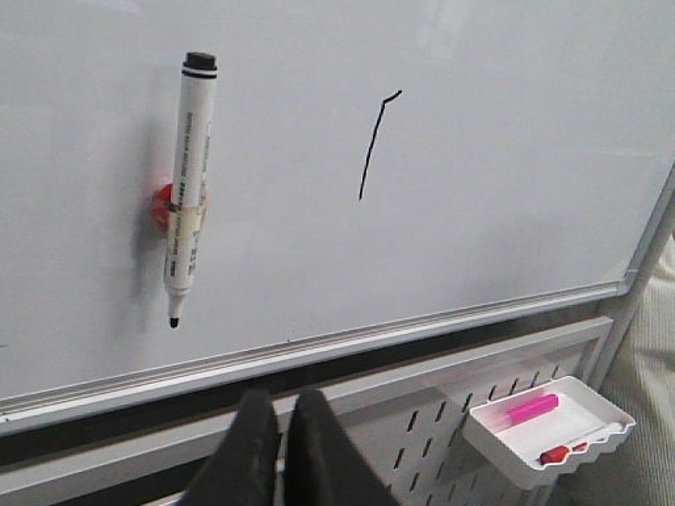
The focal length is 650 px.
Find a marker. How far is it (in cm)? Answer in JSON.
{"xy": [198, 67], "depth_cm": 27.6}
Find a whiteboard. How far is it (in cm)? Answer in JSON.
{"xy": [24, 82], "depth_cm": 25.8}
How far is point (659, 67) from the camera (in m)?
0.56
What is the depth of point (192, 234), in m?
0.31
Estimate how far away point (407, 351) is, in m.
0.53
